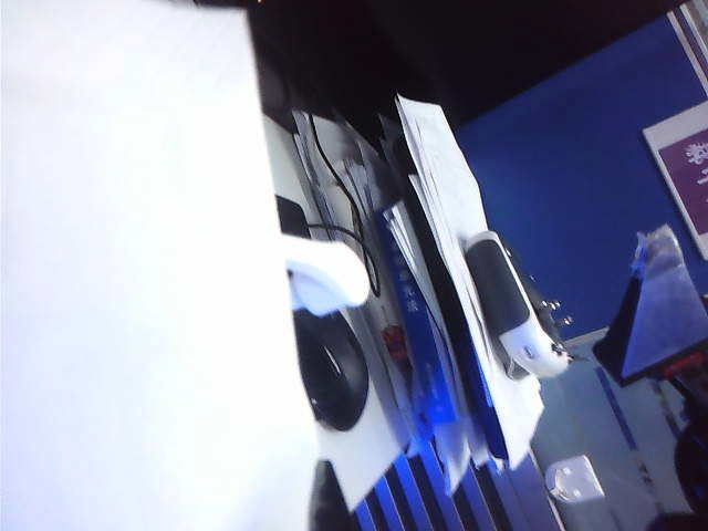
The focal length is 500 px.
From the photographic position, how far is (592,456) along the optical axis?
74.6 centimetres

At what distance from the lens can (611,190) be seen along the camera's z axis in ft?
2.160

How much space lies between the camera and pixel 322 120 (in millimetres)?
613

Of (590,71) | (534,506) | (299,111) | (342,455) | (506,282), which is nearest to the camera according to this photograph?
(342,455)

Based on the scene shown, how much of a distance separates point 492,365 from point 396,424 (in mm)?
114

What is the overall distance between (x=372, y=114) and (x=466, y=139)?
169mm

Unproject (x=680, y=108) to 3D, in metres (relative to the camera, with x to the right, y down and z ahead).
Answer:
(0.394, -0.196, 0.625)

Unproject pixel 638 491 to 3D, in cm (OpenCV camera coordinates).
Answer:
(39.5, 32.3, 72.3)

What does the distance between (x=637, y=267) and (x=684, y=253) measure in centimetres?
51.3

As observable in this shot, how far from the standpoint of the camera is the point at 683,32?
62.2 cm

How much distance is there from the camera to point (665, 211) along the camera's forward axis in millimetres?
634

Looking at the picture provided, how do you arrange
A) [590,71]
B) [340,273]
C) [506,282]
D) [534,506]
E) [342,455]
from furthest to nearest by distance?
[534,506] → [590,71] → [506,282] → [342,455] → [340,273]

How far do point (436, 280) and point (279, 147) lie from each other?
0.215 metres

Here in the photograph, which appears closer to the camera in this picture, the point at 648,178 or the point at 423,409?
the point at 423,409

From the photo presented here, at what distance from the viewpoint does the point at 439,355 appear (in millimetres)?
494

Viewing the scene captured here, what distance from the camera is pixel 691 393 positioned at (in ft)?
0.762

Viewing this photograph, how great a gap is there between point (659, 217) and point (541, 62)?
245mm

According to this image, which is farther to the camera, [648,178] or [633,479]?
[633,479]

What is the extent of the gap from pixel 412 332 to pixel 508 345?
0.313 ft

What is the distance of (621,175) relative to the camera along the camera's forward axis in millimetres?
653

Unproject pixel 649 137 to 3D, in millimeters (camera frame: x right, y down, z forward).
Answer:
(363, -164, 639)

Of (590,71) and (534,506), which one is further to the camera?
(534,506)

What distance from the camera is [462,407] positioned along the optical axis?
49.2 cm
